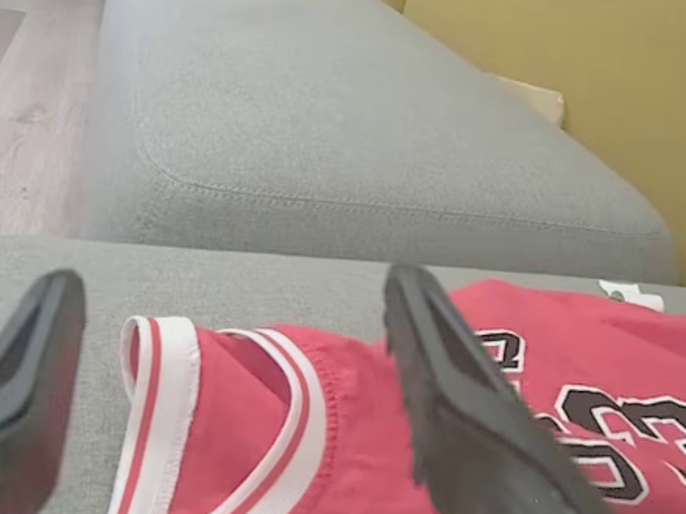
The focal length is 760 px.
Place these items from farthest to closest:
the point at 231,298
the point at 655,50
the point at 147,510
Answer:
the point at 655,50 → the point at 231,298 → the point at 147,510

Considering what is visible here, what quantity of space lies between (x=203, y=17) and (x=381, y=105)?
1.110 feet

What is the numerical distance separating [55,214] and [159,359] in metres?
0.997

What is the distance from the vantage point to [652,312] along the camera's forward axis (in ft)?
1.549

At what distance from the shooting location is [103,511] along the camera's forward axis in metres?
0.255

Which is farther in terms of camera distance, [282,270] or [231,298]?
[282,270]

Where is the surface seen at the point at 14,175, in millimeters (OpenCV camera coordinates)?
(-567, -141, 1250)

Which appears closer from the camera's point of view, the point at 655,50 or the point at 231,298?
the point at 231,298

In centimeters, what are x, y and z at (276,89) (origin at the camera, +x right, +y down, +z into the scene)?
(-7.0, -17.5, 78.9)

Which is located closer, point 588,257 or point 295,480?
point 295,480

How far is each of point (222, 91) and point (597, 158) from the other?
49.9cm

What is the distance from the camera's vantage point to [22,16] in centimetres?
214.1

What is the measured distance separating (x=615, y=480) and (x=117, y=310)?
225 mm

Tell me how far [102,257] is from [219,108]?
337mm

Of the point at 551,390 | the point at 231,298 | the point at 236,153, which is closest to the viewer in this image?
the point at 551,390

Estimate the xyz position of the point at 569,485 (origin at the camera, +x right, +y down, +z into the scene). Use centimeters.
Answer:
(2.0, 2.1, 7.4)

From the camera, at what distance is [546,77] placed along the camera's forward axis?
112.5 cm

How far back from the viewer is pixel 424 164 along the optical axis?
0.732 meters

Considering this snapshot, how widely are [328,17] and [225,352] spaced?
3.118 ft

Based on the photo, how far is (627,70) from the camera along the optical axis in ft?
3.176

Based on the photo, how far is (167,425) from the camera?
0.865 feet

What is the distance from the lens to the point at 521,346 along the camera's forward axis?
1.206 ft

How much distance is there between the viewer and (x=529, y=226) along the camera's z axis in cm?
72.9
